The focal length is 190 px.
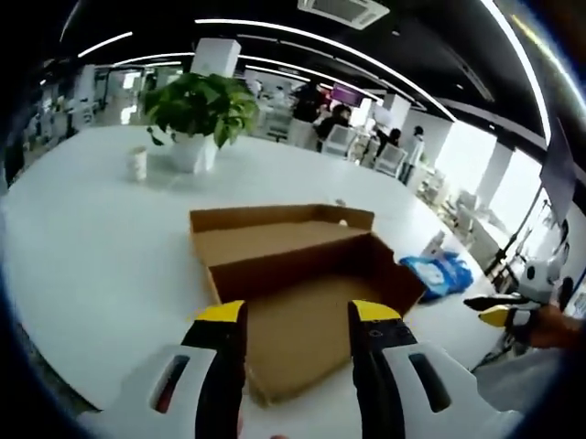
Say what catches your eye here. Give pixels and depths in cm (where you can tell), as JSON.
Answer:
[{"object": "desk", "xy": [101, 247]}, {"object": "open shoe box", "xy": [293, 283], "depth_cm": 30.2}]

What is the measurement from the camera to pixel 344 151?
2.796m

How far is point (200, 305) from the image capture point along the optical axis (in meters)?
0.223

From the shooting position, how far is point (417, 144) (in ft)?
9.671

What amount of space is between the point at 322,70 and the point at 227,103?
6.504m

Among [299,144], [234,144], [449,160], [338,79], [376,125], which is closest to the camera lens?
[234,144]

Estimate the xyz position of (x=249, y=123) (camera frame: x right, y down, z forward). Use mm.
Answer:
(-150, -285, 519)

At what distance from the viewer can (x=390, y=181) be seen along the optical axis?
3.630ft

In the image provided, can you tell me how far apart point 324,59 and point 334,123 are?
12.117 ft

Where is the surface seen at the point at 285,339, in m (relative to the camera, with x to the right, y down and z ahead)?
(-0.019, 0.162, 0.221)

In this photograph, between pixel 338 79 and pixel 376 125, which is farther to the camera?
pixel 338 79

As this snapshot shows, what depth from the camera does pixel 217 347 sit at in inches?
2.43

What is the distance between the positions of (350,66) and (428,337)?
5.989 m

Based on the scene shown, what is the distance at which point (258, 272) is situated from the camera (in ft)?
0.779

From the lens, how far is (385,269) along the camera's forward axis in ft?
1.049

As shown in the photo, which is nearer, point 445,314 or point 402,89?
point 445,314

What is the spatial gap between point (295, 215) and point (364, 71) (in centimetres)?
584.9

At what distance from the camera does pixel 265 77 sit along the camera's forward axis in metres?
5.081
